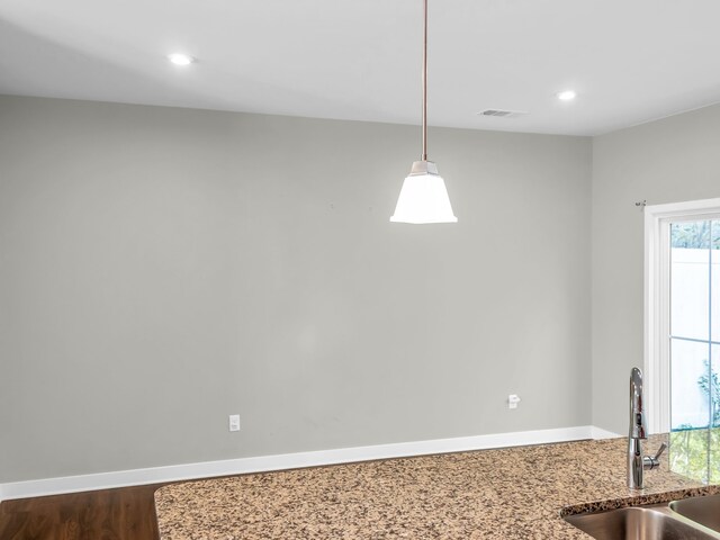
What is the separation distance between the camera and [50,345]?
4.07 metres

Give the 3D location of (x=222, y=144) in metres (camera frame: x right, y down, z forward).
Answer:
(-0.98, -0.89, 4.42)

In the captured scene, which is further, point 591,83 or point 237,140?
point 237,140

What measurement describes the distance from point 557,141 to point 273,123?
2450 millimetres

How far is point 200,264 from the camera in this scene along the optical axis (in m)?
4.38

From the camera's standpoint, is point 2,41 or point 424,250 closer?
point 2,41

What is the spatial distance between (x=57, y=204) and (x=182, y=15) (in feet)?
6.47

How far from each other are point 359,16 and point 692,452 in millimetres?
2132

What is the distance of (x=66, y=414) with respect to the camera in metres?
4.10

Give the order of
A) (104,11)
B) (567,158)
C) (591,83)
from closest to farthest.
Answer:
(104,11) → (591,83) → (567,158)

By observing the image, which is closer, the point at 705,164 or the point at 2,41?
the point at 2,41

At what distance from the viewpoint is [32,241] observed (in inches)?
159

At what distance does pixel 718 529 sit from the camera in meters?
1.79

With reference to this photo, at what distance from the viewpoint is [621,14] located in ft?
8.66

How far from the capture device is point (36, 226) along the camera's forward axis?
4.04m

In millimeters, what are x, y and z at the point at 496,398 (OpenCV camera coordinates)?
(1133, 1068, 5137)

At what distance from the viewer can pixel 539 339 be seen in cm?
526

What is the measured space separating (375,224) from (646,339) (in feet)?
7.45

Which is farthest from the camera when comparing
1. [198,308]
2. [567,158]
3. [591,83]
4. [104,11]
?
[567,158]

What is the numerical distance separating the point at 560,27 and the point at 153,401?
3410 millimetres

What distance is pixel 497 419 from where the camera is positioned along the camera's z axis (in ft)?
16.9

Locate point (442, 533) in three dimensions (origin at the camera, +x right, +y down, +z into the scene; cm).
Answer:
(19, 61, 144)

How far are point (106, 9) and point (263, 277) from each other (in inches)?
89.1
